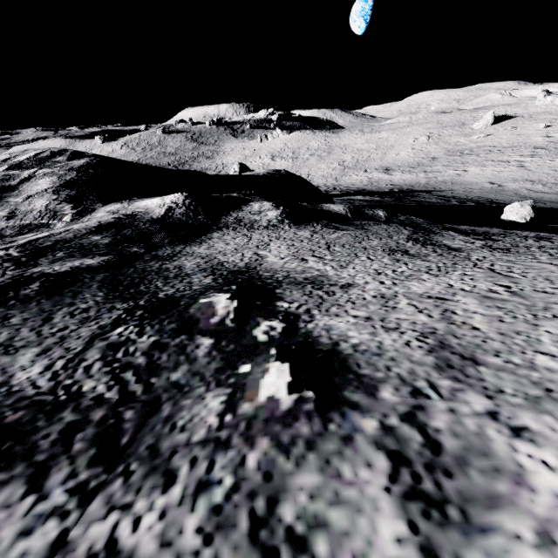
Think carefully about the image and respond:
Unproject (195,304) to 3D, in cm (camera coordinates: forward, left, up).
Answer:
(131, 39, -12)

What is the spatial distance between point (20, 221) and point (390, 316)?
419 cm

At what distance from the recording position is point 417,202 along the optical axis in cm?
1488

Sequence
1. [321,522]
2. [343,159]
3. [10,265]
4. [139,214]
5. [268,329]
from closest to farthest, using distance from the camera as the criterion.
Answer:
1. [321,522]
2. [268,329]
3. [10,265]
4. [139,214]
5. [343,159]

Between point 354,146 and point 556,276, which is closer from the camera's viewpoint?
point 556,276

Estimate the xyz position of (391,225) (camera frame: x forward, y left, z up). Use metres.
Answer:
(2.90, -1.17, 0.56)

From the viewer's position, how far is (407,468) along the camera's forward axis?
23.3 inches

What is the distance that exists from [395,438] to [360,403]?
110 millimetres

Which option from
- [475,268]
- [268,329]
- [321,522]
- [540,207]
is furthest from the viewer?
[540,207]

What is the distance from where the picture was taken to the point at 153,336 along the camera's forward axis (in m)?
1.13

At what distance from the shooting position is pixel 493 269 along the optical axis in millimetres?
1525

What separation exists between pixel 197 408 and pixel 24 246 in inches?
86.7

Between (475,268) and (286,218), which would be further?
(286,218)

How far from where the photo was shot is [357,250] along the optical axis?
6.68ft

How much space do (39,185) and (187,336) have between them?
14.8 feet

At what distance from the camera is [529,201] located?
6.78 metres

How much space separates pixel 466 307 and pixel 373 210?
9.20ft

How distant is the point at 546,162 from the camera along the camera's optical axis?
27047 millimetres

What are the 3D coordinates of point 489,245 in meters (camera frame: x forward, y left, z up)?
(1.99, -1.50, 0.24)

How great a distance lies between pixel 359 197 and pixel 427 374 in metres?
19.4

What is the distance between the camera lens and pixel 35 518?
575mm

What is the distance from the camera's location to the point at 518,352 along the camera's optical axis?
0.89m

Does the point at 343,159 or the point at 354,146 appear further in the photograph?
the point at 354,146
